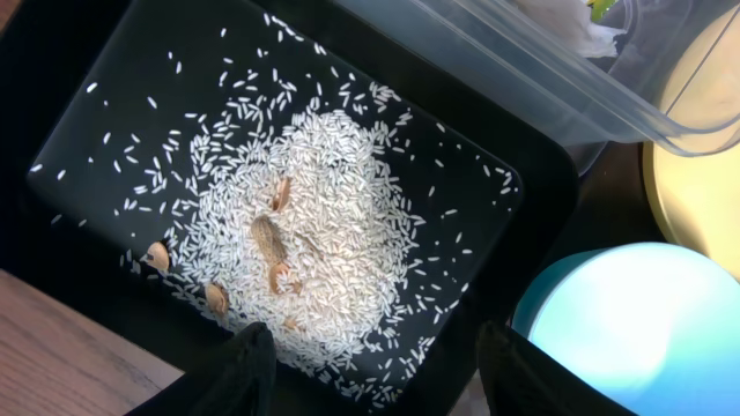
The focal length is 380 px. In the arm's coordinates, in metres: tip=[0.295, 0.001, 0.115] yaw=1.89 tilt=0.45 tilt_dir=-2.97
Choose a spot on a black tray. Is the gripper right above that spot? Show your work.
Black tray: pixel (121, 301)
Spot straight below the gripper: (355, 266)
Error right in the image ≈ -0.121 m
Error up in the image ≈ -0.017 m
Image right, in the arm's axes = (cos(yaw), sin(yaw)) = (cos(1.89), sin(1.89)) = (-0.314, 0.949)
Image up, in the arm's axes = (-sin(yaw), cos(yaw)) = (-0.949, -0.314)
Move = error right × image right + error up × image up = -0.121 × (-0.314, 0.949) + (-0.017) × (-0.949, -0.314) = (0.054, -0.109) m
Target = tip + move = (0.295, 0.001) + (0.054, -0.109) = (0.349, -0.108) m
Length of the move = √(0.054² + (-0.109)²) = 0.122 m
Lined up (within 0.02 m)? 0.122 ≥ 0.02, so no
